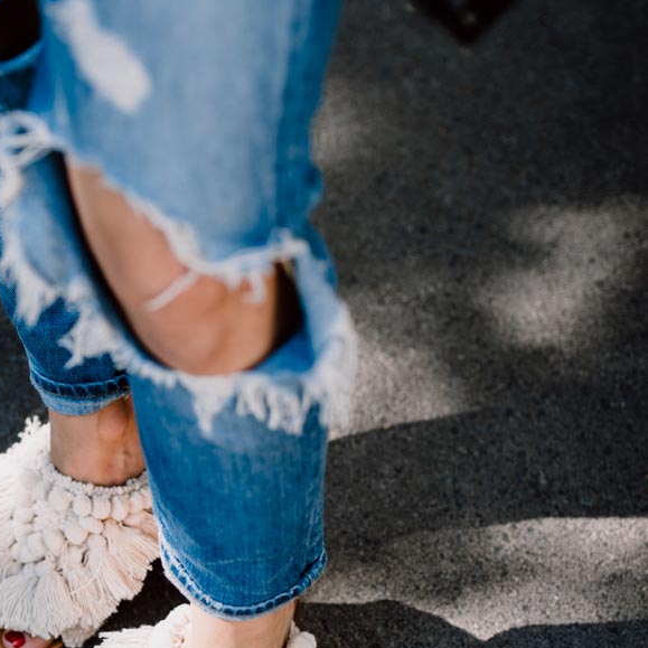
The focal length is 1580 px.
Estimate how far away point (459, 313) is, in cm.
156.2
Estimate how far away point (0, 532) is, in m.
1.36
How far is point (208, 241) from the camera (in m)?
0.86
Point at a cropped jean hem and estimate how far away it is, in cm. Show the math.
Position in the image: (236, 611)
Opposite edges: (166, 575), (306, 590)
Span in pixels = sqrt((306 - 166)^2 + (590 - 575)^2) = 141 px
Real span ≈ 10.3 cm
Distance = focal length * real span / span in pixels = 1580 * 10.3 / 141 = 115.4 cm
